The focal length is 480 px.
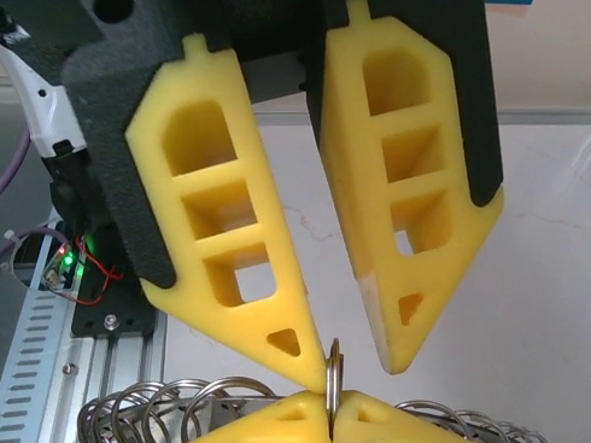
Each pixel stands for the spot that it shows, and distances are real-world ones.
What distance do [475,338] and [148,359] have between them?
0.30 meters

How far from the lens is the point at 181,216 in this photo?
0.08 m

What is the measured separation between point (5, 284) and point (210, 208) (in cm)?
46.0

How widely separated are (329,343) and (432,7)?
38.8 centimetres

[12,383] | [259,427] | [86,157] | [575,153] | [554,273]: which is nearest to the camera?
[259,427]

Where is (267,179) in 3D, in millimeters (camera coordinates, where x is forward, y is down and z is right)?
(79, -7, -5)

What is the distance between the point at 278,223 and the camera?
8.0 cm

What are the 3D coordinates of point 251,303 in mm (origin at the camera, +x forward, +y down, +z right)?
(82, 14, -8)

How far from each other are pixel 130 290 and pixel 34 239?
0.13 meters

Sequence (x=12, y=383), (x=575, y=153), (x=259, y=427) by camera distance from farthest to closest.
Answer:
(x=575, y=153) → (x=12, y=383) → (x=259, y=427)

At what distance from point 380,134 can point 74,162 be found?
13.25 inches

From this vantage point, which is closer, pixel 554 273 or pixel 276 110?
pixel 554 273

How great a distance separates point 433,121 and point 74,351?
1.384 feet

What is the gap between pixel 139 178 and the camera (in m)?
0.08

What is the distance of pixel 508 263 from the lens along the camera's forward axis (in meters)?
0.51

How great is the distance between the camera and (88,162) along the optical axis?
370 mm

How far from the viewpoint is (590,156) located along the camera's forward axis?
25.58 inches

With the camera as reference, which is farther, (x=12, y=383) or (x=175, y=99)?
(x=12, y=383)

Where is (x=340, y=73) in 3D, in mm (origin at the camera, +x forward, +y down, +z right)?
(78, -24, 7)

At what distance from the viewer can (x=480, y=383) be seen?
41.3 centimetres

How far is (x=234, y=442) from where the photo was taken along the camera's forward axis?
70 millimetres

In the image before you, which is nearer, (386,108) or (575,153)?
(386,108)

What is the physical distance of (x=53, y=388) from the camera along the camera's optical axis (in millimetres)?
396
